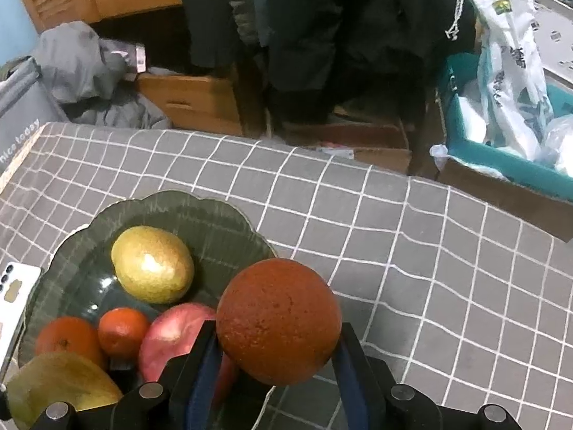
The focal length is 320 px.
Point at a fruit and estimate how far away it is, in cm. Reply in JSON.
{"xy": [279, 317], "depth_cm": 9.6}
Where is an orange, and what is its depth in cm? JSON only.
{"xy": [122, 329], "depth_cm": 22.6}
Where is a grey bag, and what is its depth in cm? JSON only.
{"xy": [27, 105], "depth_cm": 39.2}
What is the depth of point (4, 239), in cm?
33.2
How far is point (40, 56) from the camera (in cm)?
49.9
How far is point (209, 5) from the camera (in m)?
0.432
